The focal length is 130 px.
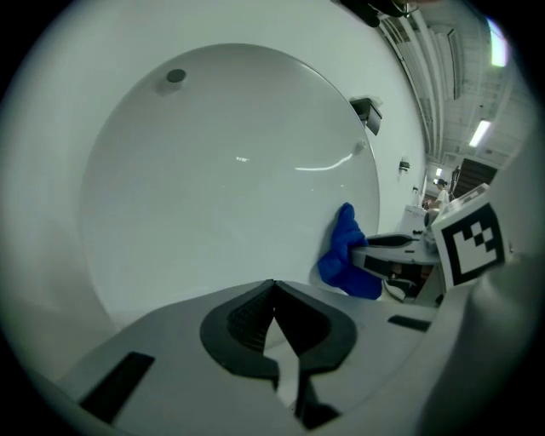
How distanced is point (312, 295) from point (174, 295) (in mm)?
125

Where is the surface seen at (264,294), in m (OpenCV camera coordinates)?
(-0.006, 0.057, 0.086)

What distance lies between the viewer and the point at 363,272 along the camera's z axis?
0.534 feet

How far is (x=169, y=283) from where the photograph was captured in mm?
95

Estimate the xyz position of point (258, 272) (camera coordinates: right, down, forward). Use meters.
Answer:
(-0.017, 0.068, 0.149)

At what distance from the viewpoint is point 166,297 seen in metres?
0.090

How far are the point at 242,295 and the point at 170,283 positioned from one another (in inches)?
3.16

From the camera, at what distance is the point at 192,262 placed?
11.2 centimetres

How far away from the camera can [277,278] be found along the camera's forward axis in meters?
0.159

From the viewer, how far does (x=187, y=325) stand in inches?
1.62

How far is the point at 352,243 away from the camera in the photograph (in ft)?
0.529

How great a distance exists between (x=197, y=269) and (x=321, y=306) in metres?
0.116

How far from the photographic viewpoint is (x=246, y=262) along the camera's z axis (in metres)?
0.142

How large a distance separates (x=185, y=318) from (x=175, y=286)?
7.6cm

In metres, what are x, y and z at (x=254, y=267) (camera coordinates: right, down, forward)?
(-0.022, 0.060, 0.146)

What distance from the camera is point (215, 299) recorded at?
0.227 ft
